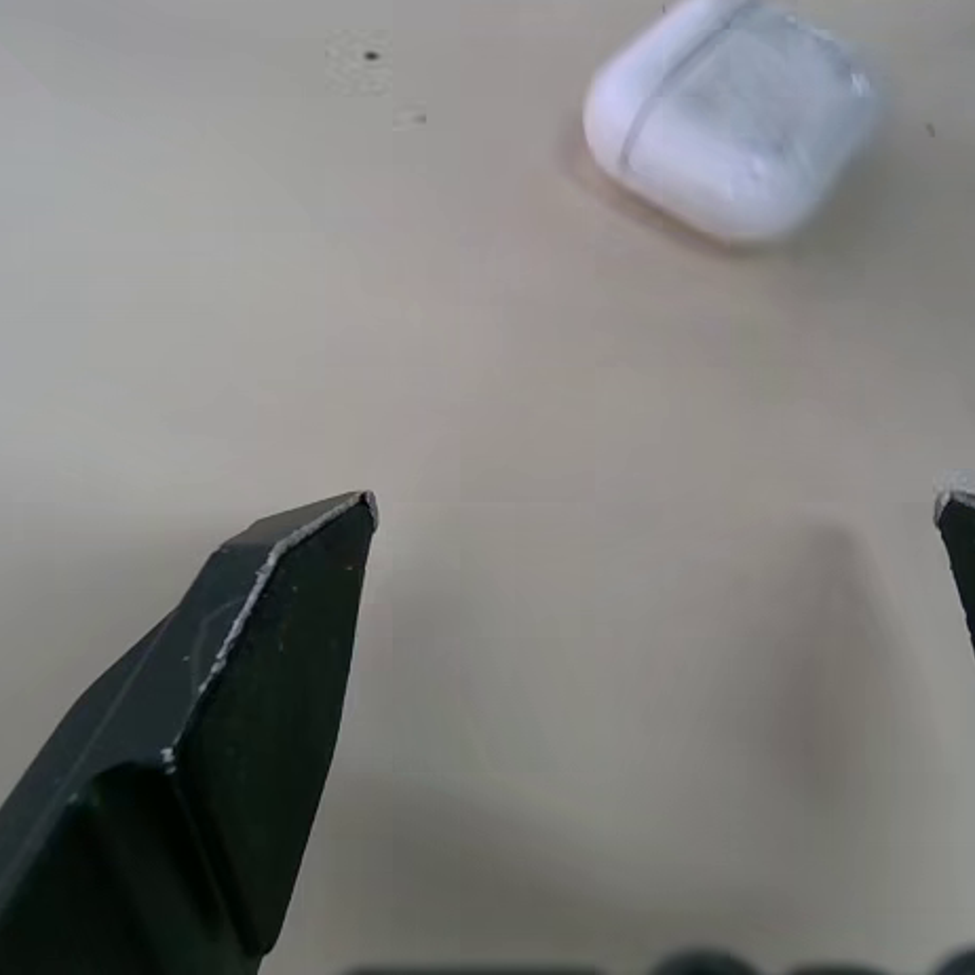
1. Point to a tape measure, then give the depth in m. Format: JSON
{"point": null, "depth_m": null}
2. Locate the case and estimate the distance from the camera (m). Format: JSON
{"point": [733, 115], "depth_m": 0.140}
